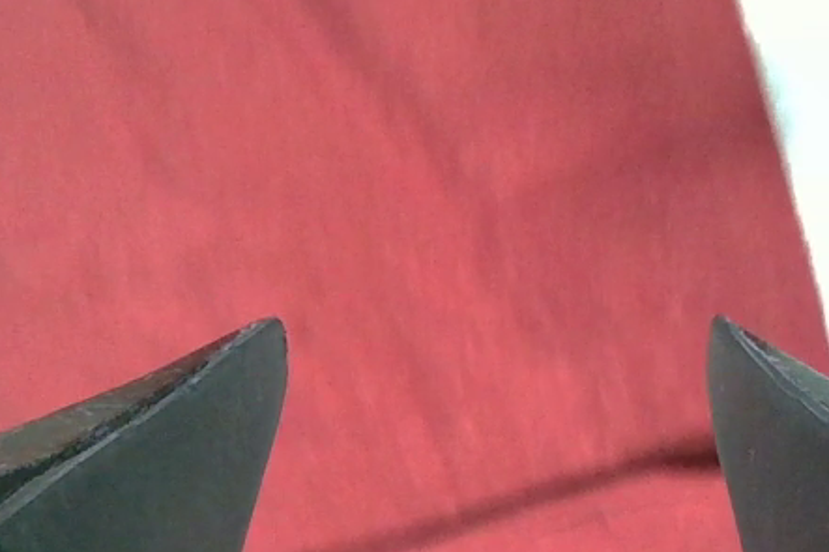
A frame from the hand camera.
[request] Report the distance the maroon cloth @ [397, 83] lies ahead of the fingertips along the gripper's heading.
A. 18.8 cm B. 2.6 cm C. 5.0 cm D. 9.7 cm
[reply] D
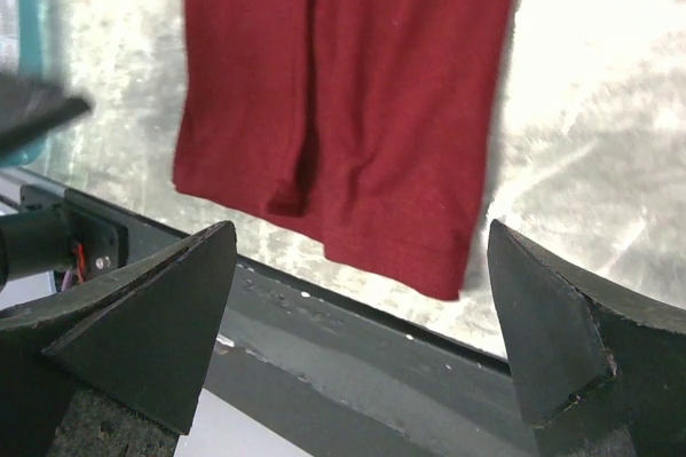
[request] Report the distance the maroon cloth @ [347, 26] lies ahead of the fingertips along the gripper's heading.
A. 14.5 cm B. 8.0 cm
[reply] A
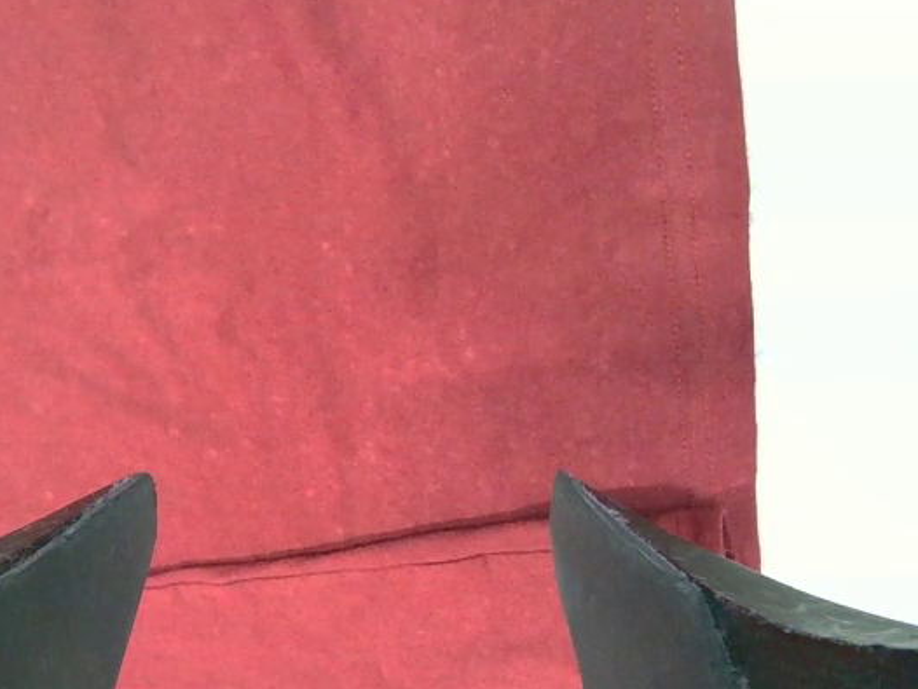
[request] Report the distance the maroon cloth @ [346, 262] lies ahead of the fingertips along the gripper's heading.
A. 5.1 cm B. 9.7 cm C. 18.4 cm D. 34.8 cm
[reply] B
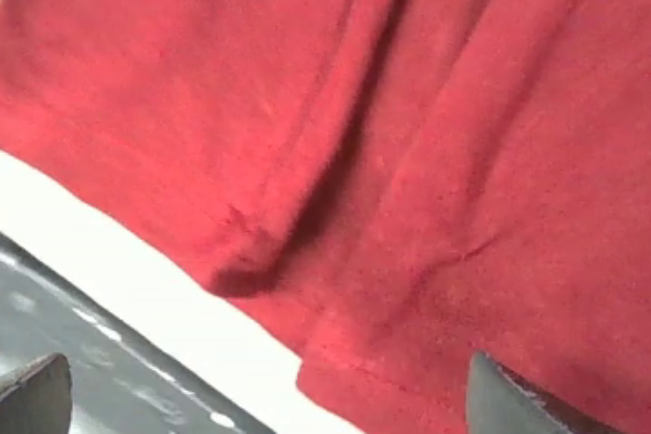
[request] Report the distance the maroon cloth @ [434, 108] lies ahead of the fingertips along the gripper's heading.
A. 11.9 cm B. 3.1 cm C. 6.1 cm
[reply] C
